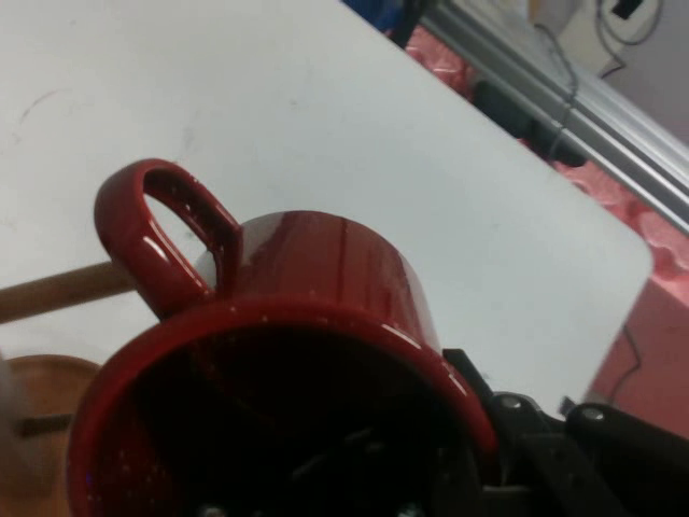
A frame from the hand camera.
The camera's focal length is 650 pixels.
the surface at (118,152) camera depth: 53 cm
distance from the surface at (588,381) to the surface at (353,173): 27 cm
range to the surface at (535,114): 87 cm
